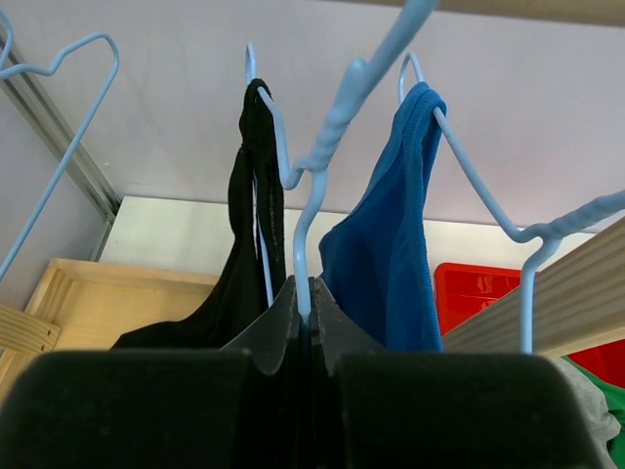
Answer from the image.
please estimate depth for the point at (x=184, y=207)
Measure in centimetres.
69.4 cm
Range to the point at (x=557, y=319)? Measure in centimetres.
20.5 cm
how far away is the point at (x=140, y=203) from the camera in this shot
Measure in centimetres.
69.6 cm
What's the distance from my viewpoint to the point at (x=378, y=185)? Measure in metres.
0.264 m
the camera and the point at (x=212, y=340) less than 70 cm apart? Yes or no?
Yes
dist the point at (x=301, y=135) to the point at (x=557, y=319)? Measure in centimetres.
41.1 cm
